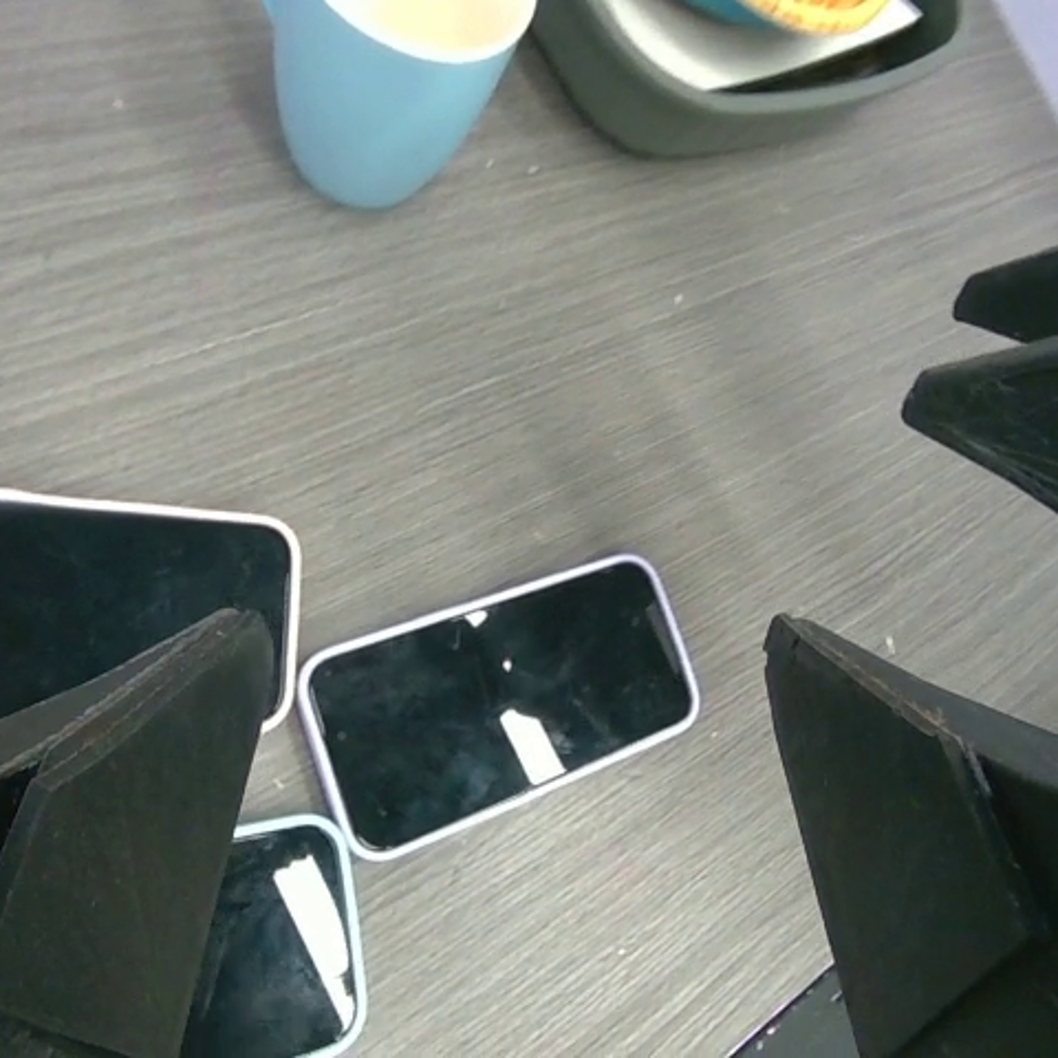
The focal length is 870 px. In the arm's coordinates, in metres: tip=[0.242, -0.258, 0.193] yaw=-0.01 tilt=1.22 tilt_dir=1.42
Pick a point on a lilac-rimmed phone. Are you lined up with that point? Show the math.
Lilac-rimmed phone: pixel (503, 699)
Where the gripper would land if it went straight down: (339, 729)
Gap right in the image: about 0.059 m
Gap up in the image: about 0.013 m
Image right, in the arm's axes = (cos(yaw), sin(yaw)) = (cos(-0.01), sin(-0.01)) = (1.000, -0.010)
Image up, in the arm's axes = (-sin(yaw), cos(yaw)) = (0.010, 1.000)
Move = gap right * image right + gap up * image up = 0.059 * (1.000, -0.010) + 0.013 * (0.010, 1.000) = (0.059, 0.012) m
Target = tip + move = (0.242, -0.258) + (0.059, 0.012) = (0.301, -0.246) m
Length of the move = sqrt(0.059^2 + 0.012^2) = 0.060 m
Lined up (within 0.02 m)? 0.060 >= 0.02, so no
